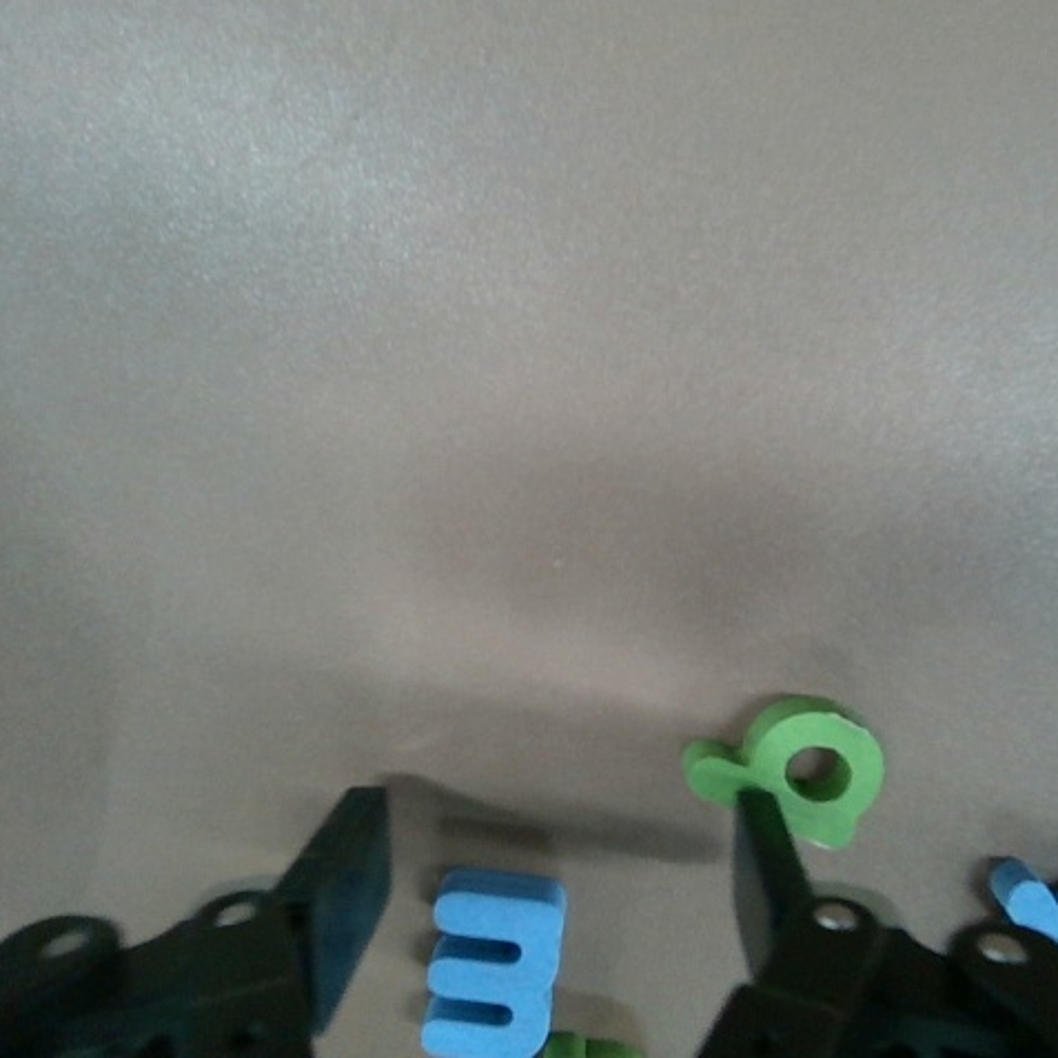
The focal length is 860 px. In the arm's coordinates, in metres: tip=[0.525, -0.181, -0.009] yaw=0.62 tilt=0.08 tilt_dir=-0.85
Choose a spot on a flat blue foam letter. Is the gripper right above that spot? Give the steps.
Flat blue foam letter: at (491, 972)
Spot straight below the gripper: (558, 860)
Error right in the picture ≈ -0.013 m
Error up in the picture ≈ -0.019 m
Picture right, in the arm's axes = (cos(yaw), sin(yaw)) = (cos(0.62), sin(0.62)) = (0.814, 0.581)
Picture up, in the arm's axes = (-sin(yaw), cos(yaw)) = (-0.581, 0.814)
Move = error right × picture right + error up × picture up = -0.013 × (0.814, 0.581) + (-0.019) × (-0.581, 0.814) = (0.000, -0.023) m
New position = tip + move = (0.525, -0.181) + (0.000, -0.023) = (0.525, -0.204) m
Distance to move = √(0.000² + (-0.023)²) = 0.023 m
Lined up (within 0.02 m)? 0.023 ≥ 0.02, so no
